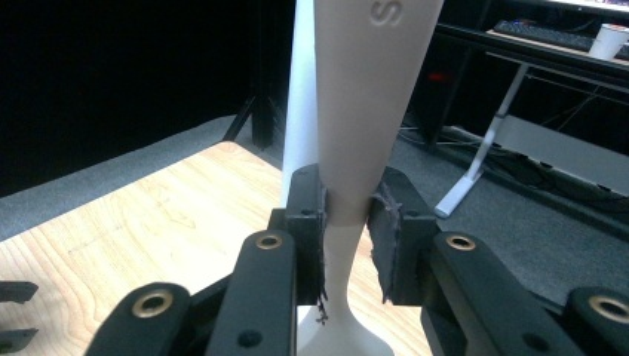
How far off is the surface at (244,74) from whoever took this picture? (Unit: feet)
5

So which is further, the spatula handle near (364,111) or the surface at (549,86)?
surface at (549,86)

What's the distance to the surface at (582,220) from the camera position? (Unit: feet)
5

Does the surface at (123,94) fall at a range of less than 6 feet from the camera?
Yes.

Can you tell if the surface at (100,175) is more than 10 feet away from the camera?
No.

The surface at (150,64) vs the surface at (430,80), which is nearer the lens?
surface at (150,64)

